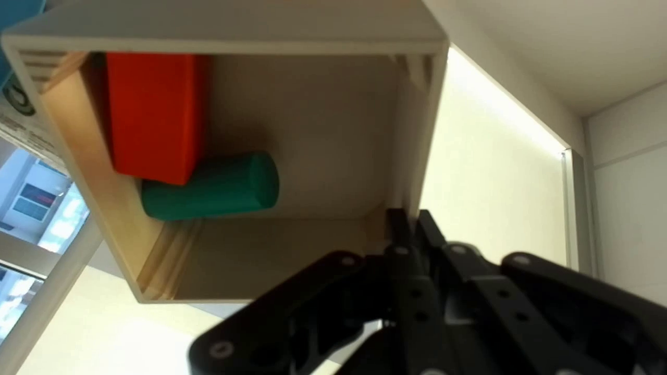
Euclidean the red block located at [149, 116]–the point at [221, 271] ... 0.092 meters
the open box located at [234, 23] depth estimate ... 0.121 meters
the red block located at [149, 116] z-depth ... 0.158 meters
